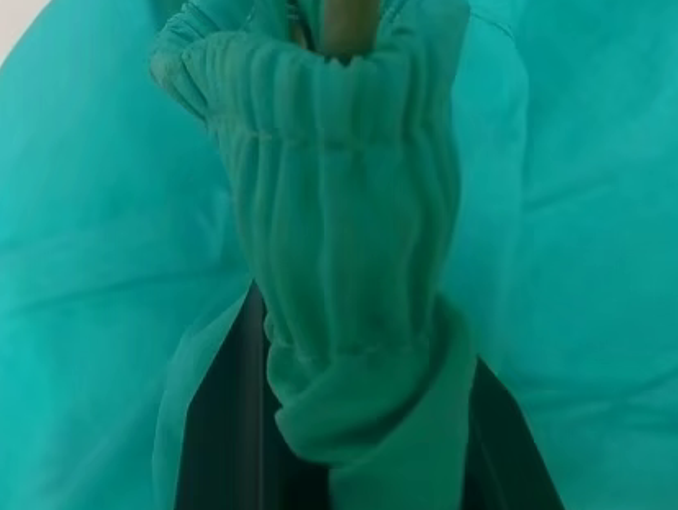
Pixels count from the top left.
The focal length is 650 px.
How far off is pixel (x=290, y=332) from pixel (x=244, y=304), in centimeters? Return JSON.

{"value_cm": 0.8}

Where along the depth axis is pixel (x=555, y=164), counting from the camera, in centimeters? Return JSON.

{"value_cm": 12.4}

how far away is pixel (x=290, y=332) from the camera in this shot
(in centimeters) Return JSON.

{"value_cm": 6.1}

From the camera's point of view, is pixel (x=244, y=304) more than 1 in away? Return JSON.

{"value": true}

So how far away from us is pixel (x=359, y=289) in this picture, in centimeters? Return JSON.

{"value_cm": 5.9}

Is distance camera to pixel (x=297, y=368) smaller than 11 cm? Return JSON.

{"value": true}

